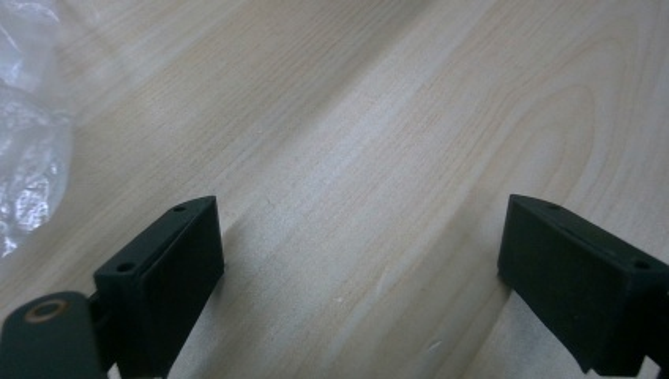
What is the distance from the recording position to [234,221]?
108 millimetres

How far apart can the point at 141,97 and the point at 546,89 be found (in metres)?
0.15

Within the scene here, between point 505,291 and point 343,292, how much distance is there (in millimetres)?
48

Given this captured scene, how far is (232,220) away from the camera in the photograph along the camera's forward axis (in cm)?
10.8

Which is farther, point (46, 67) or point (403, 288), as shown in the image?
point (46, 67)

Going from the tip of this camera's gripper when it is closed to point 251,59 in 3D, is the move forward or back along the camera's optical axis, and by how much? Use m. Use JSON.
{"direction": "forward", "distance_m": 0.019}

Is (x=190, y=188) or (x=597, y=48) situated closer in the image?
(x=190, y=188)

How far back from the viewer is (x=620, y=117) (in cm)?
12.4

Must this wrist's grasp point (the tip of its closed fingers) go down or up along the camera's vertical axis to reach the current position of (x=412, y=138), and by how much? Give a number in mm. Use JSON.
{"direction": "up", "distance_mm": 26}

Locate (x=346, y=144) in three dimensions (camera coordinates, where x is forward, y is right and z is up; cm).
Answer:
(11.9, 0.4, 1.6)

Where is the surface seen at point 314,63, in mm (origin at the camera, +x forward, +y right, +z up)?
(132, -8, 49)

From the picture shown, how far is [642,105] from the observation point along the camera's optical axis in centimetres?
12.7

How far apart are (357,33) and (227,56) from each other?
5.2 centimetres

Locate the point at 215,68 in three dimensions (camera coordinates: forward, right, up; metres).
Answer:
(0.131, -0.046, 0.046)

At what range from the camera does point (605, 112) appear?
0.12 metres

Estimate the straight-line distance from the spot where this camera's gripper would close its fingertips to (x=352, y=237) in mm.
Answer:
11

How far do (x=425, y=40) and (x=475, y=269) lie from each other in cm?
9.1

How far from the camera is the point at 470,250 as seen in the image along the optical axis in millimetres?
105

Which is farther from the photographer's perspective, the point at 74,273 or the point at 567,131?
the point at 567,131

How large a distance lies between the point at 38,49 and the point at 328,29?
0.11 metres

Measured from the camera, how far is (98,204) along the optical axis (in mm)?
109

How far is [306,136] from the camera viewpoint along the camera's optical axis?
0.393ft

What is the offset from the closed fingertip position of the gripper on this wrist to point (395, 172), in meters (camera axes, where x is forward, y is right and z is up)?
(0.001, 0.011, 0.013)

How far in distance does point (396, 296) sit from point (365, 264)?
1.3 cm

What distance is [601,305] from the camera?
61 mm
